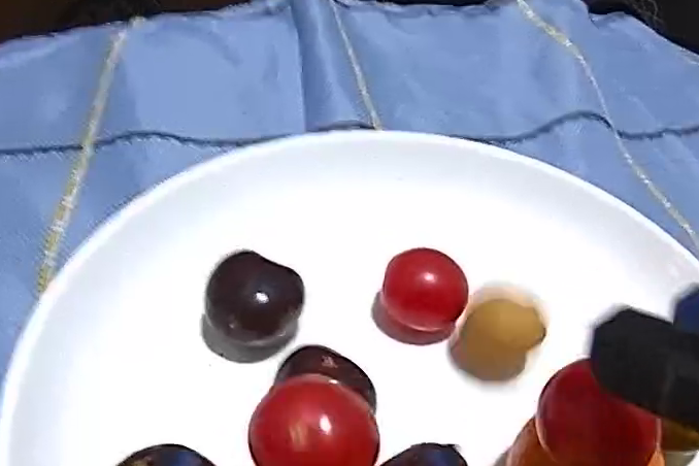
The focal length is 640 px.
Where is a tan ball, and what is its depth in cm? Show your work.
Position in the image: (497, 334)
Edge pixels: (464, 319), (531, 353)
Span in pixels = √((531 - 464)² + (353 - 319)²) = 75 px
Real span ≈ 2.5 cm
Distance = focal length · real span / span in pixels = 640 · 2.5 / 75 = 21.3 cm
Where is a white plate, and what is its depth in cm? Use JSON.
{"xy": [134, 267], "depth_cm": 21.0}
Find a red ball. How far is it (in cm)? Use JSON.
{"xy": [314, 437], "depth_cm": 14.0}
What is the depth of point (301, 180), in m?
0.247
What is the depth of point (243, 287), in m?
0.200
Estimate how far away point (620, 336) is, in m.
0.115
